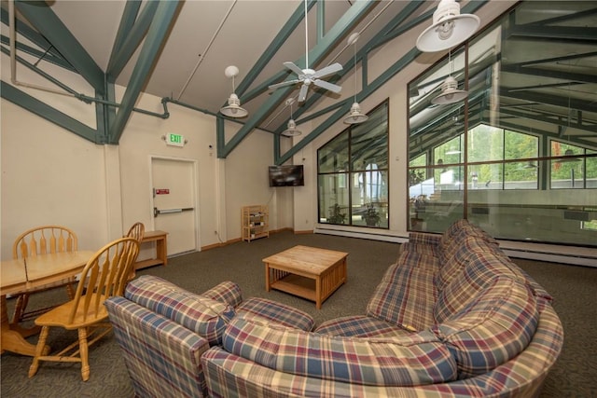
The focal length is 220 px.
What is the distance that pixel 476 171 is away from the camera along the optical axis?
4.43m

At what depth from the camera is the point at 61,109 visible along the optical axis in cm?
311

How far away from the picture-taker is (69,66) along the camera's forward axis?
313 centimetres

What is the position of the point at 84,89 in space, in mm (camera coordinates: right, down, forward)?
(-3229, -1646, 3309)

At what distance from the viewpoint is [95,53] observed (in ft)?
10.4

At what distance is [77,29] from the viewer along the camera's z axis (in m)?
2.84

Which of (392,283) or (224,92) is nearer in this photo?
(392,283)

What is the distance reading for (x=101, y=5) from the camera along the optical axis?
8.66 ft

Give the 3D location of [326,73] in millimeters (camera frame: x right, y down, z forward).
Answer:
(343, -1571, 2736)

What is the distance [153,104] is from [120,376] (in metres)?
4.13

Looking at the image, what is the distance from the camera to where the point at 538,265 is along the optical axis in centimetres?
366

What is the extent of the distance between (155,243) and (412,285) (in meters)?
4.28

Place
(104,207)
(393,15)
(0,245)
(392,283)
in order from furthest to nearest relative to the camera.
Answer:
(393,15) → (104,207) → (0,245) → (392,283)

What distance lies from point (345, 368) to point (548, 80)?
5799mm

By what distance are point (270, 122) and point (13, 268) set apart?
5.32 meters

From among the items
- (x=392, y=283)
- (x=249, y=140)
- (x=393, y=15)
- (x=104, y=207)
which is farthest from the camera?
(x=249, y=140)

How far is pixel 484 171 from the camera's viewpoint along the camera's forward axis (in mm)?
4359

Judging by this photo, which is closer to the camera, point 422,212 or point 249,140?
point 422,212

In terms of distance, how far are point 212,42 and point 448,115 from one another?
476 centimetres

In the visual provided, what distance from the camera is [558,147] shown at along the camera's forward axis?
3.74m

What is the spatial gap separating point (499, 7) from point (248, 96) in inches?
192

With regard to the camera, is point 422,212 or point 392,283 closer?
point 392,283

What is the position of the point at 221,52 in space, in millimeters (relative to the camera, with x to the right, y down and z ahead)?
(-1291, -2456, 3680)
